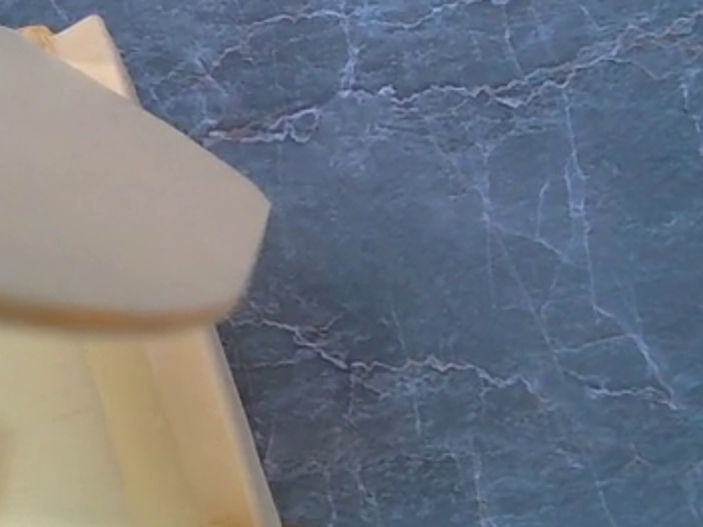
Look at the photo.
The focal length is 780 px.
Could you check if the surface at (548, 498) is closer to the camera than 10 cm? No
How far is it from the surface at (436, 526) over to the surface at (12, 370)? About 7.9 cm, straight-line.
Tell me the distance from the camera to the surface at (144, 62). Maybe 14.3 cm.
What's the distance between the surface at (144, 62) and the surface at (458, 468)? It comes to 9.3 cm.
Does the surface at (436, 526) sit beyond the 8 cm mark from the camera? Yes
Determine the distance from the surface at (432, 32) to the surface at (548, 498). They're about 8.6 cm apart.
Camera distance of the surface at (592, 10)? 14.8 cm from the camera.
